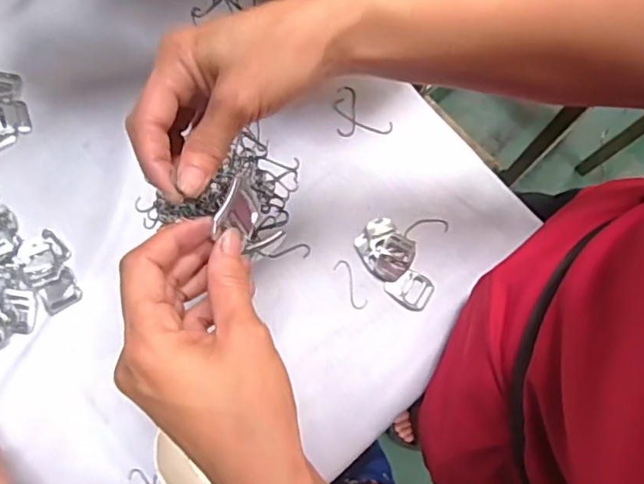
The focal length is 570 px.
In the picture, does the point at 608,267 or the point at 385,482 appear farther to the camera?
the point at 385,482

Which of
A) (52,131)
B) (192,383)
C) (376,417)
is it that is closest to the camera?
(192,383)

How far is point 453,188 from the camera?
506 millimetres

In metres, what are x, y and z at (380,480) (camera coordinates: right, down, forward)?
(0.091, 0.372, 0.887)

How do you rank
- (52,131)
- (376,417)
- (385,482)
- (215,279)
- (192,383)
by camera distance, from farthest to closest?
(385,482)
(52,131)
(376,417)
(215,279)
(192,383)

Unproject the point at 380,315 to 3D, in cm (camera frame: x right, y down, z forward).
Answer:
(4.8, 6.1, 47.6)

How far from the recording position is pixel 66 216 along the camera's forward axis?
1.592ft

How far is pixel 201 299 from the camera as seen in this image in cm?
28.4

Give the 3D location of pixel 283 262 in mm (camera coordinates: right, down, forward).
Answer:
(-33, 17, 480)

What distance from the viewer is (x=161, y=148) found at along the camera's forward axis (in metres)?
0.28

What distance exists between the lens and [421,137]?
1.676ft

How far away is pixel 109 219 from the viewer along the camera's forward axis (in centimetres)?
48.5

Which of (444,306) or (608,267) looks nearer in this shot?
(608,267)

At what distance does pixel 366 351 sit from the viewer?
47.0 centimetres

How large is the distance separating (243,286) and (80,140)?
0.32m

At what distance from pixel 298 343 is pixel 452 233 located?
161 millimetres

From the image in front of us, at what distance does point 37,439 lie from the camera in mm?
447

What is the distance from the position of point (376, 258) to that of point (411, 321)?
0.06 m

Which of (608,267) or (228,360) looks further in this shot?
(608,267)

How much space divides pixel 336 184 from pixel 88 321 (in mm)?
237

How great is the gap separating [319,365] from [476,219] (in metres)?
0.18

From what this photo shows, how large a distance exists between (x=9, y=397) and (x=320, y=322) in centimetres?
25.7

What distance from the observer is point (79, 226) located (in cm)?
48.4
